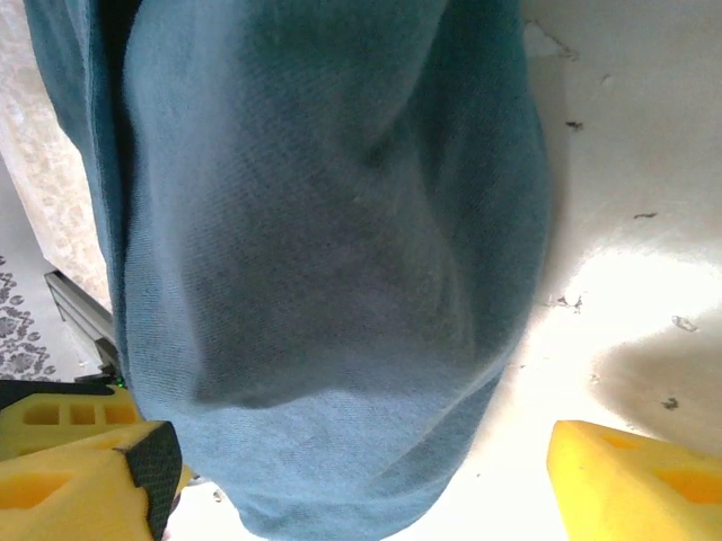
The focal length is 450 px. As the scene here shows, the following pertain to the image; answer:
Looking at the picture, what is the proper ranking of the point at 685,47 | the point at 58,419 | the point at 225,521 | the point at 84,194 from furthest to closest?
1. the point at 225,521
2. the point at 84,194
3. the point at 58,419
4. the point at 685,47

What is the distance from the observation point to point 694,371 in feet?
0.271

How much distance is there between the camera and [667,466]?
0.231ft

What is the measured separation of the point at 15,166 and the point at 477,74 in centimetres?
56.6

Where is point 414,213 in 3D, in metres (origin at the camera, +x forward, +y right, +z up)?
(0.077, 0.009, 0.011)

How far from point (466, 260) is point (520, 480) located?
76 mm

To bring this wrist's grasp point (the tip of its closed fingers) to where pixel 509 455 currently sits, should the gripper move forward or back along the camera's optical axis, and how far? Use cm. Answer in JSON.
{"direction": "forward", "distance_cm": 3.1}

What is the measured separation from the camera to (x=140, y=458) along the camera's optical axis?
0.080m

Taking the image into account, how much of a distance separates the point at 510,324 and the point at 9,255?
699mm

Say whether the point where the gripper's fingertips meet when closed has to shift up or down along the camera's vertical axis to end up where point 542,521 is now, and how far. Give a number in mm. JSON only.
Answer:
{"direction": "down", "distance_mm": 35}

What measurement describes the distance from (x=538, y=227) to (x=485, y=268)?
0.041 feet

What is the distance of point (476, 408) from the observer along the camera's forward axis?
0.110 meters

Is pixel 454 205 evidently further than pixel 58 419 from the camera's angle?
No

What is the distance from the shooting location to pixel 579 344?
0.097 meters

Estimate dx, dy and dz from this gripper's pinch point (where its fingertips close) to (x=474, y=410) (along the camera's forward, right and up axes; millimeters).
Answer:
(16, 27, 2)

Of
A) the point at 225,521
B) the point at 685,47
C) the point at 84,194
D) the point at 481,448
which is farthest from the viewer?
the point at 225,521

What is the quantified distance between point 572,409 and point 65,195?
0.406 m

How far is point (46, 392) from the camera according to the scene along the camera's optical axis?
0.157m

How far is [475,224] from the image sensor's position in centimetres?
8.6

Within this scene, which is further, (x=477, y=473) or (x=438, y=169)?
(x=477, y=473)

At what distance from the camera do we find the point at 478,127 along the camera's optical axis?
8.1cm

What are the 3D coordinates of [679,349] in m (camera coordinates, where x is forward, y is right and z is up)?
(0.083, 0.060, -0.014)

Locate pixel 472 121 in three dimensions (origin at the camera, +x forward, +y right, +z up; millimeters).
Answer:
(81, 20, 28)

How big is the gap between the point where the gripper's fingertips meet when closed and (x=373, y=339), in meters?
0.025

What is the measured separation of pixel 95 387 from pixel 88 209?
0.215 meters

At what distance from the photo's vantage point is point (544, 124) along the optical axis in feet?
0.280
